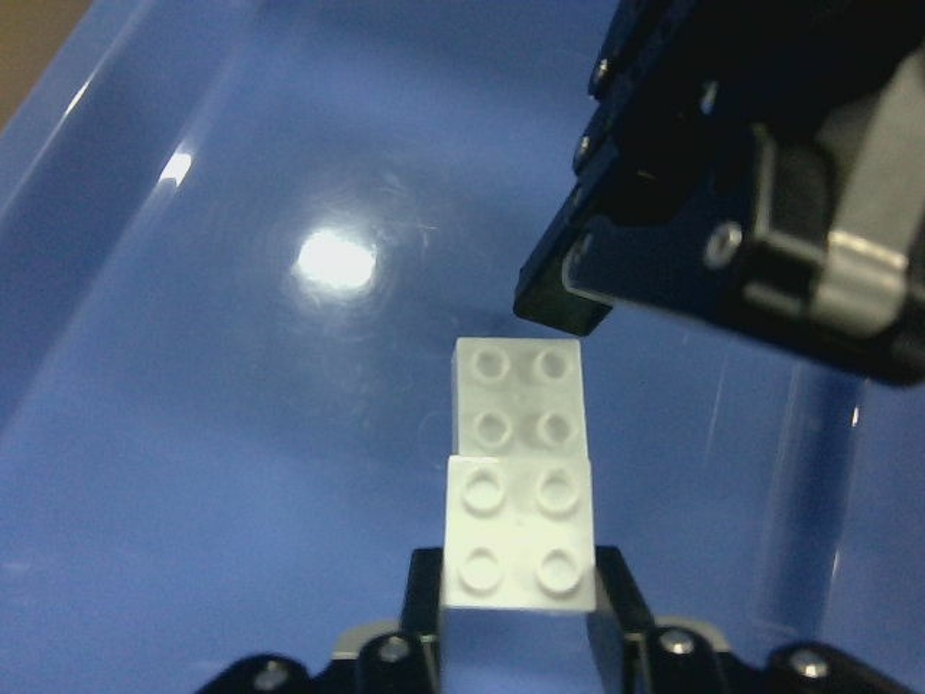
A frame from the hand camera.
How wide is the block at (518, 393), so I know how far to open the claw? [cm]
3.1
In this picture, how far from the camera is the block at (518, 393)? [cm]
16.1
